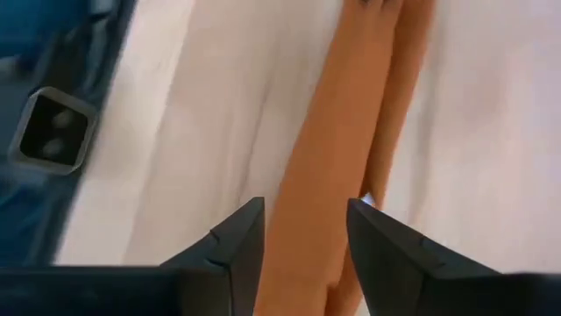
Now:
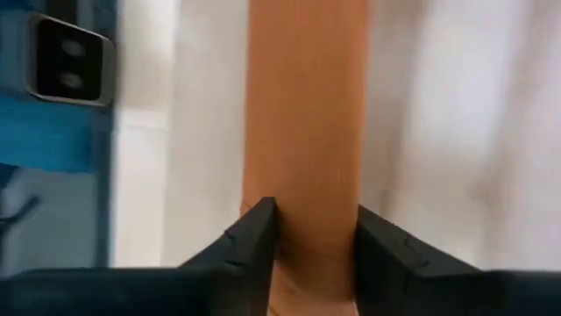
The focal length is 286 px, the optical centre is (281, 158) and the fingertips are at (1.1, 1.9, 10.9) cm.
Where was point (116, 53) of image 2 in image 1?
[96, 127]
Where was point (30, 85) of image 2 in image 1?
[19, 148]
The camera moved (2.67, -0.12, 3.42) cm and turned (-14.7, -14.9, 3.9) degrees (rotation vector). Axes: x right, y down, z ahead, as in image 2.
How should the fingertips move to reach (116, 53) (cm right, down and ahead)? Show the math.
Match in image 1: (96, 127)
Lens distortion: small
Corrected for the turn = (96, 127) rotated by (14.7, 14.9, -3.9) degrees = (178, 67)
Shift in x = 178 - 116 = 62 px
Pixels from centre = 178 - 281 = -103 px
Depth = (focal length * move right - pixels from centre * move ahead) / shift = (286 * 2.67 - (-103) * 3.42) / 62 = (763.62 - (-352.26)) / 62 = 1115.88 / 62 = 18.0 cm
Right of the camera: about -10.5 cm
Down from the camera: about -6.7 cm
From the fingertips = (right, down, depth) - fingertips = (-10.5, -6.7, 18.0) - (1.1, 1.9, 10.9) = (-11.6, -8.6, 7.1) cm
Between the fingers? no
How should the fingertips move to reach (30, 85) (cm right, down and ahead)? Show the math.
Match in image 1: (19, 148)
Lens distortion: small
Corrected for the turn = (19, 148) rotated by (14.7, 14.9, -3.9) degrees = (124, 94)
Shift in x = 124 - 30 = 94 px
Pixels from centre = 124 - 281 = -157 px
Depth = (focal length * move right - pixels from centre * move ahead) / shift = (286 * 2.67 - (-157) * 3.42) / 94 = (763.62 - (-536.94)) / 94 = 1300.56 / 94 = 13.8 cm
Right of the camera: about -12.3 cm
Down from the camera: about -3.6 cm
From the fingertips = (right, down, depth) - fingertips = (-12.3, -3.6, 13.8) - (1.1, 1.9, 10.9) = (-13.4, -5.5, 2.9) cm
Between the fingers? no
